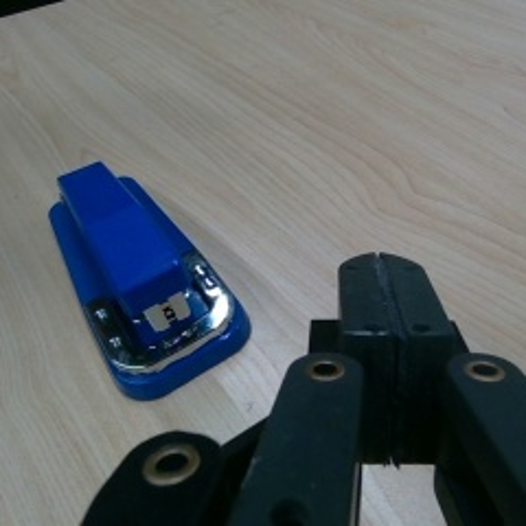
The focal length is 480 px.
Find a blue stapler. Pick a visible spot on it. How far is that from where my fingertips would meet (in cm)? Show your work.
Where the fingertips would meet: at (373, 299), depth: about 11.2 cm
Blue stapler: at (167, 321), depth: about 17.5 cm
Ahead = object depth - fingertip depth = 17.5 - 11.2 = 6.3 cm
Right of the fingertips: about -7.1 cm
Down from the fingertips: about 1.3 cm
Total distance = sqrt(ahead^2 + right^2 + down^2) = sqrt(6.3^2 + (-7.1)^2 + 1.3^2) = 9.6 cm
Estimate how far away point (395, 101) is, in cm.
32.6
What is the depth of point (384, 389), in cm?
7.4
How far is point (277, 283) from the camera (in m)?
0.222
